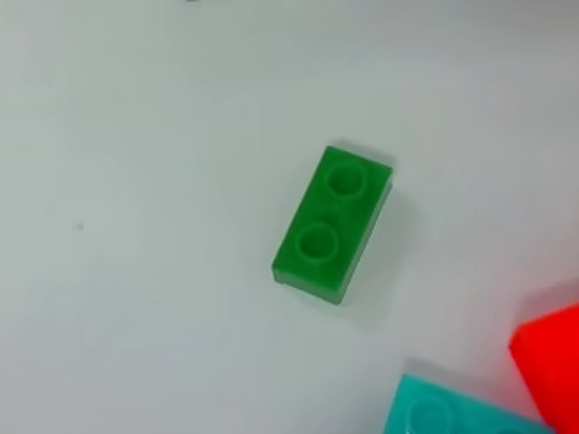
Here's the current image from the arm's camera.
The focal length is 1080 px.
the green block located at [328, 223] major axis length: 0.033 metres
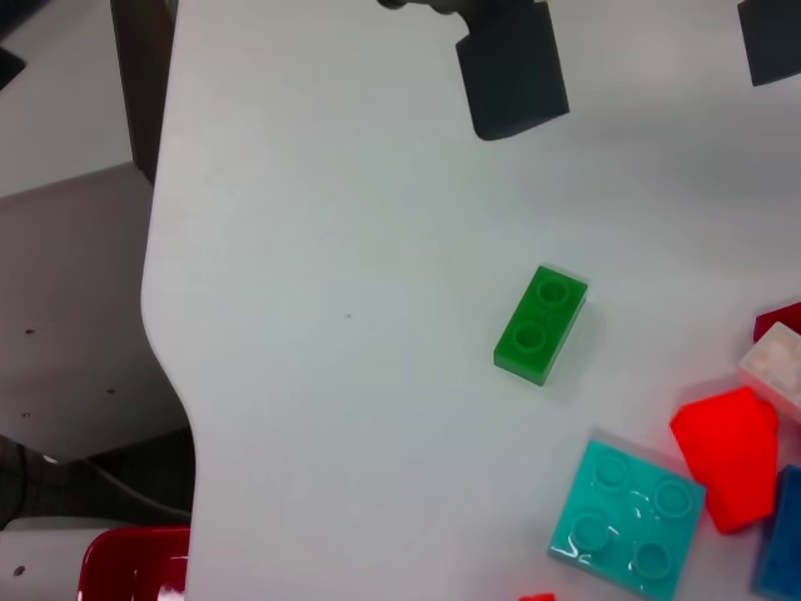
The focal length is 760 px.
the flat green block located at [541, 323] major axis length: 0.033 metres
